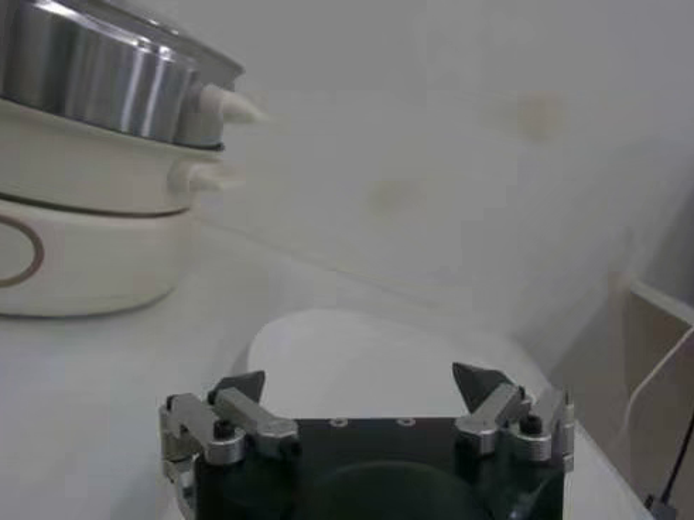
distance between the point at (372,441) and the point at (453,335) (centimeters) = 52.8
the point at (315,441) camera distance (centimeters) = 15.1
the point at (372,441) camera distance (centimeters) = 15.1
the point at (164,202) camera depth (centimeters) = 36.5
the point at (621,349) depth (from camera) (centimeters) = 76.2
measured depth of the point at (221,233) (centimeters) = 69.2
